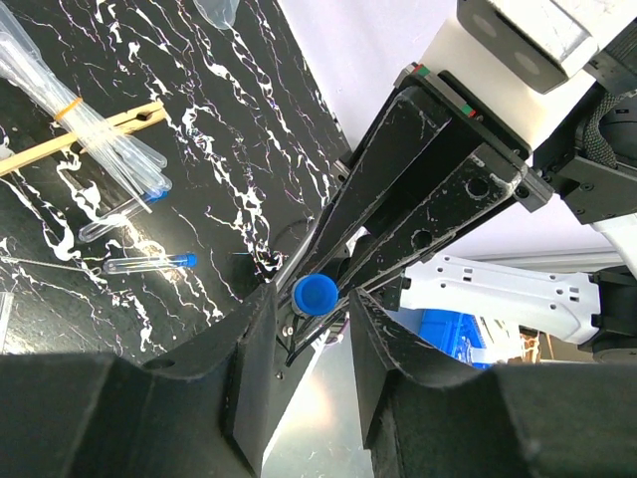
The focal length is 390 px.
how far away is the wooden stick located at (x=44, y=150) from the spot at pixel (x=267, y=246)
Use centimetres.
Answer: 25.2 cm
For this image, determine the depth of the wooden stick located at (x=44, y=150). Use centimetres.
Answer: 28.8 cm
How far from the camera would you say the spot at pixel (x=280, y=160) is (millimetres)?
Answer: 518 mm
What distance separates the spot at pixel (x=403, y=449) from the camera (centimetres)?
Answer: 6.9 cm
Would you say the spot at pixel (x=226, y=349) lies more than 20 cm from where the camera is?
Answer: No
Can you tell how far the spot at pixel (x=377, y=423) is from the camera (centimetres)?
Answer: 9.5 cm
